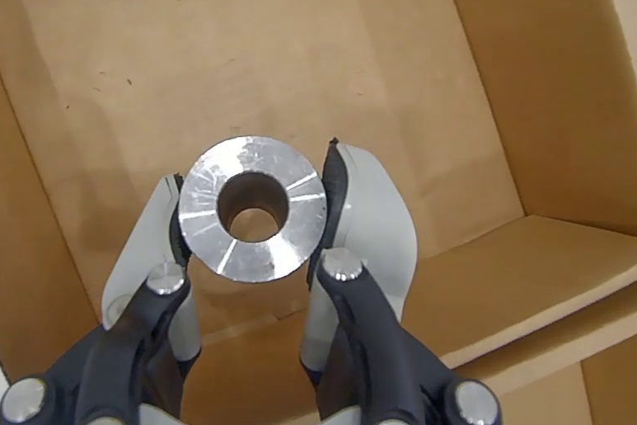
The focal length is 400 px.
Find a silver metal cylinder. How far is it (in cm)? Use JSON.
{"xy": [245, 173], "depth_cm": 11.0}
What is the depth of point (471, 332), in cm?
11.8
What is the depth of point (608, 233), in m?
0.138
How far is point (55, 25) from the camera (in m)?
0.164
